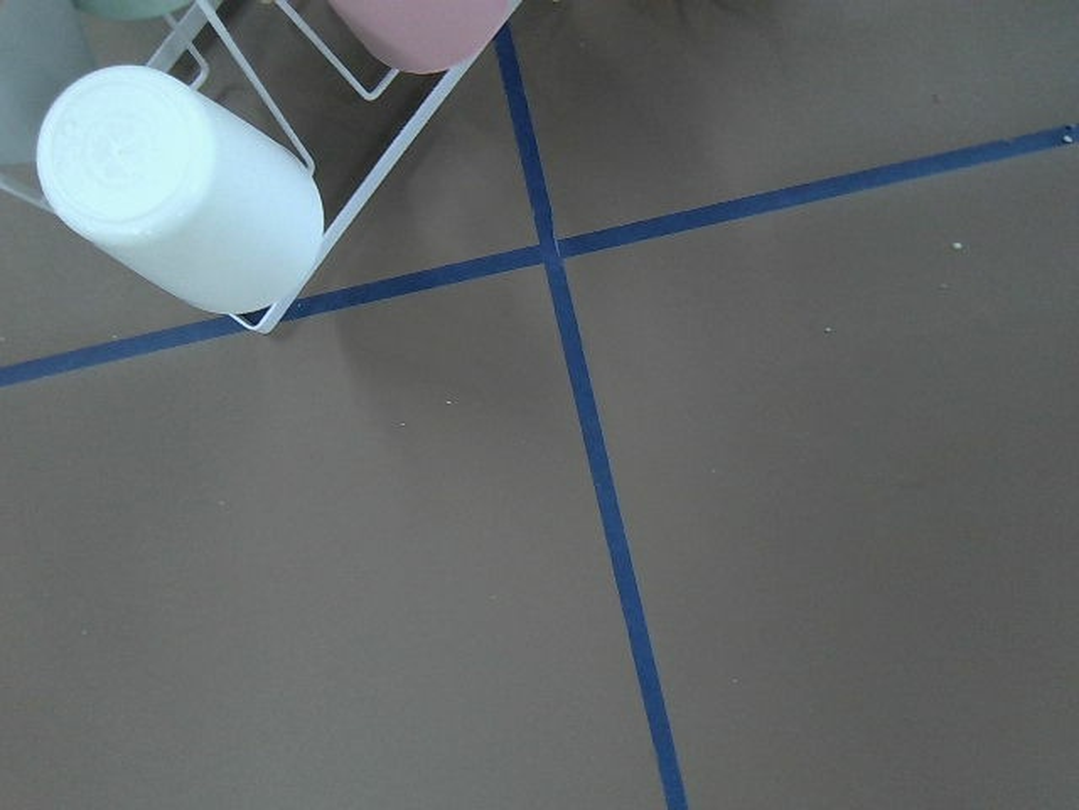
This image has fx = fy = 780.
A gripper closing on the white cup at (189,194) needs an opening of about 61 mm.
